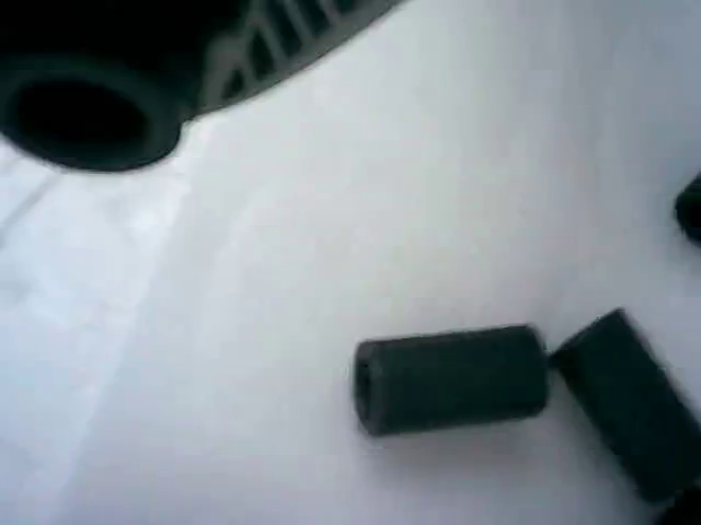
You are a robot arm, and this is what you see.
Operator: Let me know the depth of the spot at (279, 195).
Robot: 22.3 centimetres
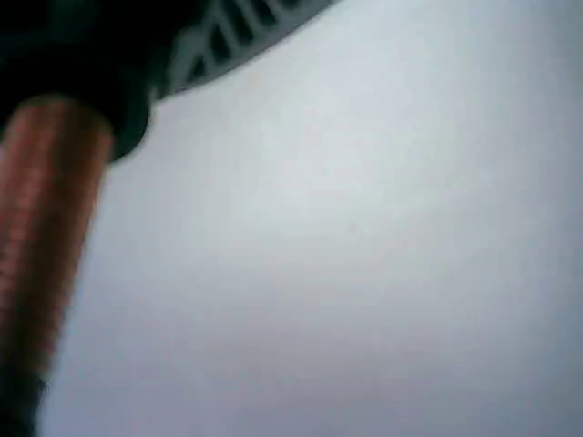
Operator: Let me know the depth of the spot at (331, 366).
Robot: 21.2 centimetres
